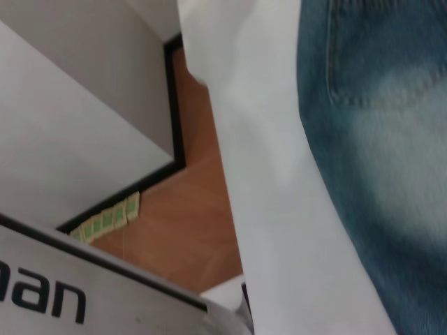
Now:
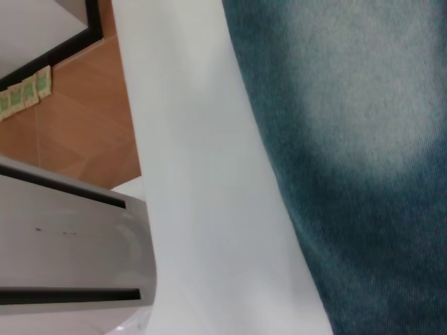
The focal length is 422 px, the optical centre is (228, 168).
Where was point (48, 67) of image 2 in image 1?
[137, 192]
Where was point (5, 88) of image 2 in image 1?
[99, 212]
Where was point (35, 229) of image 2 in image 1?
[136, 319]
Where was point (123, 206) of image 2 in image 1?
[206, 310]
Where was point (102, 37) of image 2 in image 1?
[185, 166]
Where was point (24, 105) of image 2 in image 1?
[114, 227]
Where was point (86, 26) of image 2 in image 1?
[172, 158]
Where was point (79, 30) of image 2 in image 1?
[166, 161]
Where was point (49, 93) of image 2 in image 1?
[136, 215]
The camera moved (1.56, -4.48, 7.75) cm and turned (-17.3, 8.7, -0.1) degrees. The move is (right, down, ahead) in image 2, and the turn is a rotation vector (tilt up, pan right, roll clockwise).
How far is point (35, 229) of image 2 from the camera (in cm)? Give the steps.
Same point in image 1: (136, 319)
Lens distortion: small
With the camera's turn undone = (136, 319) rotated by (17.3, -8.7, 0.1) degrees = (73, 189)
Shift in y = 189 - 229 = -40 px
Pixels from centre = 189 - 168 = 21 px
Depth = (focal length * move down - pixels from centre * move ahead) / shift = (422 * (-4.48) - 21 * 7.75) / (-40) = (-1890.56 - 162.75) / (-40) = -2053.31 / (-40) = 51.3 cm
